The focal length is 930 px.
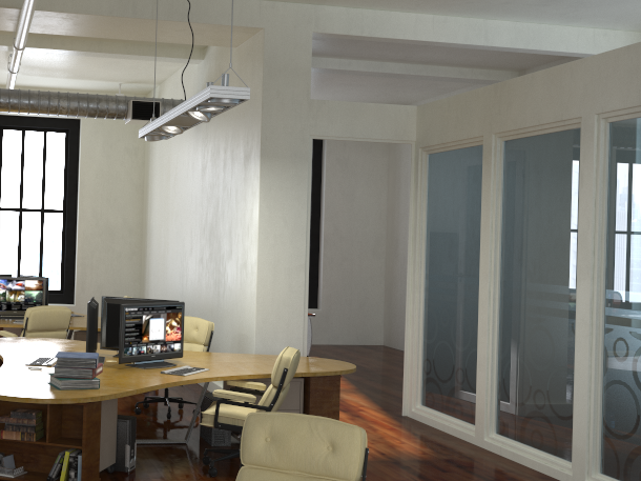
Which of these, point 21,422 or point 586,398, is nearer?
point 21,422

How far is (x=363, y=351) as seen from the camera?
16.9 metres

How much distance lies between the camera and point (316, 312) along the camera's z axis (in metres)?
17.6

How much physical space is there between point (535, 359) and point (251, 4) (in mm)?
4565

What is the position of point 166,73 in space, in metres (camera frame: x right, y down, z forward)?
(-2.38, -2.60, 14.26)

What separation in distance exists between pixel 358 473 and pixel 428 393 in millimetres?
5965

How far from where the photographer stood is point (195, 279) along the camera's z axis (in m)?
12.5

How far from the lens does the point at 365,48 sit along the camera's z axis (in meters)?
12.5

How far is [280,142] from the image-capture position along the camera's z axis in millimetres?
10038

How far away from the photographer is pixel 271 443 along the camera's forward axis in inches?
181

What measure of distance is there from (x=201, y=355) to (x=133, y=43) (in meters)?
4.99

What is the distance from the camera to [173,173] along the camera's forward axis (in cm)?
1403

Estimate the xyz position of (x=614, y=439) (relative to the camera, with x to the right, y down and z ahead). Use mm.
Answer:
(2184, 1506, 7605)

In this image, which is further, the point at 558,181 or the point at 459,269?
the point at 459,269

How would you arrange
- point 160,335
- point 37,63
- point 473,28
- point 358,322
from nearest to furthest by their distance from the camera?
point 160,335 < point 473,28 < point 37,63 < point 358,322

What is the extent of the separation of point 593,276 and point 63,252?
10.7 metres

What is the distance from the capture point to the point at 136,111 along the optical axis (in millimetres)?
12072

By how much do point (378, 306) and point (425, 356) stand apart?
7620 mm

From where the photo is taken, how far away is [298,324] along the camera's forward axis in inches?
399

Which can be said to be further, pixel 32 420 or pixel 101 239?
pixel 101 239

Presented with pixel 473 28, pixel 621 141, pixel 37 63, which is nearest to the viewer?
pixel 621 141

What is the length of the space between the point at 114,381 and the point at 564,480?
374cm

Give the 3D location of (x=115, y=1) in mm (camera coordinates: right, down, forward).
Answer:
(-2105, -2466, 9386)
